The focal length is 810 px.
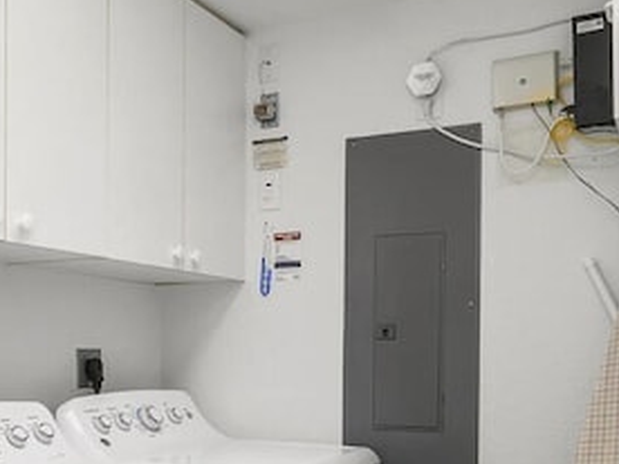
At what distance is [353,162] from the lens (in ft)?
8.72

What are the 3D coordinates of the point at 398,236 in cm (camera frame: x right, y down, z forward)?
(27, 2, 257)

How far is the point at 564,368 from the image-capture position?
91.6 inches

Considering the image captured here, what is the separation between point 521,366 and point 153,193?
1160mm

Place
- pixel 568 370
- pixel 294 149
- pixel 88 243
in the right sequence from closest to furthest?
pixel 88 243 → pixel 568 370 → pixel 294 149

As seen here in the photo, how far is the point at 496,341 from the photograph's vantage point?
241 centimetres

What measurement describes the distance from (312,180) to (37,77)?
3.52 feet

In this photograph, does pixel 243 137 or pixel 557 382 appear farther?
pixel 243 137

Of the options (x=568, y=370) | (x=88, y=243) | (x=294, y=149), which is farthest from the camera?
(x=294, y=149)

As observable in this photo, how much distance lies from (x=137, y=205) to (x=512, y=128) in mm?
1111

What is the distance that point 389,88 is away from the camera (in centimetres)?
265

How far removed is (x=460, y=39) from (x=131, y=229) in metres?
1.16

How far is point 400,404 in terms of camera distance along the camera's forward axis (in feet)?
8.15

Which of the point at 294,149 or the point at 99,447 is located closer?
the point at 99,447

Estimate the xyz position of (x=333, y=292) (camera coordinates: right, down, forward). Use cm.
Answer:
(7, 20, 262)

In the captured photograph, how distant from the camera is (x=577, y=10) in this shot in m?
2.46

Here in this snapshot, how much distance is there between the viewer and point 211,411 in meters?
2.71

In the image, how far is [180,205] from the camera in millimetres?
2372

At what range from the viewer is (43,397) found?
2.23 meters

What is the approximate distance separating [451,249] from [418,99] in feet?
1.56

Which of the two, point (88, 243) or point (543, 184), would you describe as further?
point (543, 184)

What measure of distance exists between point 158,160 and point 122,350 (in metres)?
0.71

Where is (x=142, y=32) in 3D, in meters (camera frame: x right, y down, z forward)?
(-0.46, -0.53, 2.26)
